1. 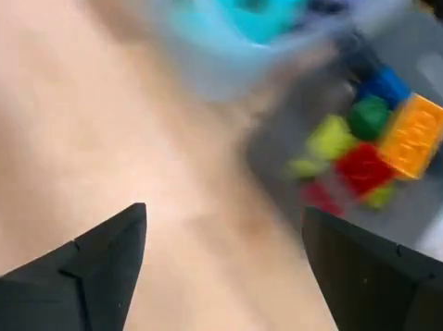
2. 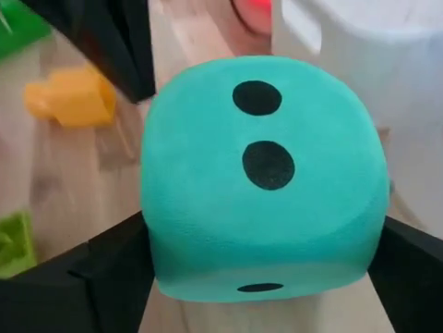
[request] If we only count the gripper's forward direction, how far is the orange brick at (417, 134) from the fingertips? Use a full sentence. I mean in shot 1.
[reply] The gripper's remaining advance to be level with the orange brick at (417, 134) is 0.138 m.
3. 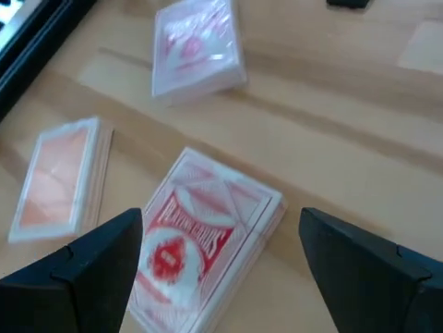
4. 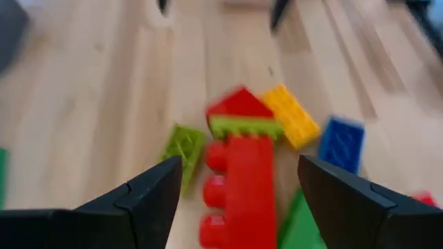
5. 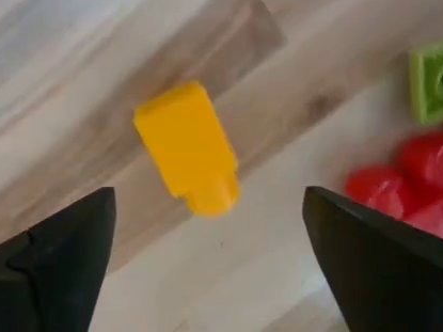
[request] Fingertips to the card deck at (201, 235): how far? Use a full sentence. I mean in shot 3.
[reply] The card deck at (201, 235) lies roughly 0.049 m from the fingertips.
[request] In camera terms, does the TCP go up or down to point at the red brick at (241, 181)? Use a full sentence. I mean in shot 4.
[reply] For pointing at the red brick at (241, 181), the required shift in the wrist image is down.
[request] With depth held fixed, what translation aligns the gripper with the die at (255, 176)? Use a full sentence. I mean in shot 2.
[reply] Lining up the fingers on the die at (255, 176) means moving them 0.005 m left and 0.026 m up.
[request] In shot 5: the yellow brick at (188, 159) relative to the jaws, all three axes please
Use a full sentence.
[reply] For the tool tip to get to the yellow brick at (188, 159), move it 0.008 m left, 0.000 m up and 0.036 m forward.
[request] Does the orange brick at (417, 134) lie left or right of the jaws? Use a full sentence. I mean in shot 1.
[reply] With respect to the fingers, the orange brick at (417, 134) is located on the right.
